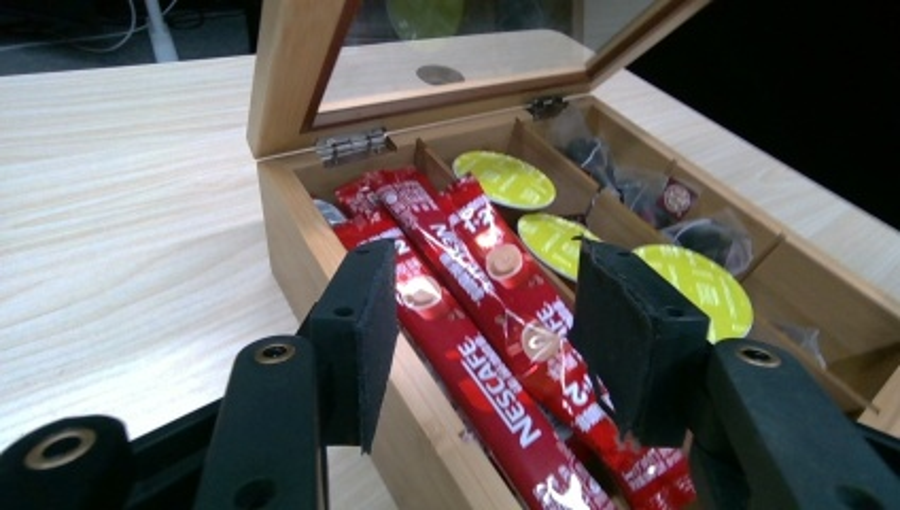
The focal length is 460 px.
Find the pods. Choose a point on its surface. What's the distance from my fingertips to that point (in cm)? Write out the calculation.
Where the fingertips would meet: at (489, 285), depth ≈ 11.4 cm
Pods: at (506, 179), depth ≈ 22.6 cm
Ahead = object depth − fingertip depth = 22.6 − 11.4 = 11.2 cm
Right of the fingertips ≈ 1.8 cm
Down from the fingertips ≈ -4.4 cm
Total distance = √(ahead² + right² + down²) = √(11.2² + 1.8² + (-4.4)²) = 12.2 cm
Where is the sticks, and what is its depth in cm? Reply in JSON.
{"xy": [499, 392], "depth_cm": 15.2}
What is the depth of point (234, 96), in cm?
37.6
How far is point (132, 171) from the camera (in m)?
0.29
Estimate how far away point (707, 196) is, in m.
0.26
